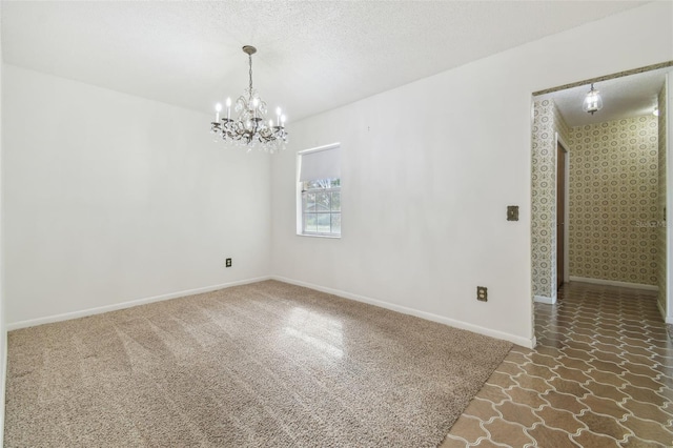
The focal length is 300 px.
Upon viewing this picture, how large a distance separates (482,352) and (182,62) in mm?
3614

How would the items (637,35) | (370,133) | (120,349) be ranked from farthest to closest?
(370,133)
(120,349)
(637,35)

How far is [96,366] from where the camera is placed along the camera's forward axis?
86.4 inches

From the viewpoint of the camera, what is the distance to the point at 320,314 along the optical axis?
3305mm

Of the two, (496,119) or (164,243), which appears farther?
(164,243)

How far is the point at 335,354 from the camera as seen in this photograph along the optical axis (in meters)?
2.37

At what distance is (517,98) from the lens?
2.55m

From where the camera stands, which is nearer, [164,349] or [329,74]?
[164,349]

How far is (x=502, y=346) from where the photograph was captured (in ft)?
8.20

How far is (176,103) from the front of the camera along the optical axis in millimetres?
3848

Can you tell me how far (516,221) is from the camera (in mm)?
2566

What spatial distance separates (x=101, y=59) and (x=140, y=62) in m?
0.33

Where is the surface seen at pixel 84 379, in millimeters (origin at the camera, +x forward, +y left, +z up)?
(2033, 1694, -1043)

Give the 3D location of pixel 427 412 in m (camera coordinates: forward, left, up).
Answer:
(1.67, -0.50, -1.04)

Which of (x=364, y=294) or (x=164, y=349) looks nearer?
(x=164, y=349)

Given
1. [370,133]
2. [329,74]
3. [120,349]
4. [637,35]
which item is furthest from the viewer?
[370,133]

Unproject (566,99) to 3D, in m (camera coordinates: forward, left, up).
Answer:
(3.71, -2.82, 1.53)

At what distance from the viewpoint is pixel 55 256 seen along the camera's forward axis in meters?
3.12

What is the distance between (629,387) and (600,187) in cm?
386

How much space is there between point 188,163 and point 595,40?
434 cm

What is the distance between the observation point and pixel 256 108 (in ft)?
8.45

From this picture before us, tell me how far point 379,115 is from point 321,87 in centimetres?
73

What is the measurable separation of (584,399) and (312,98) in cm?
364
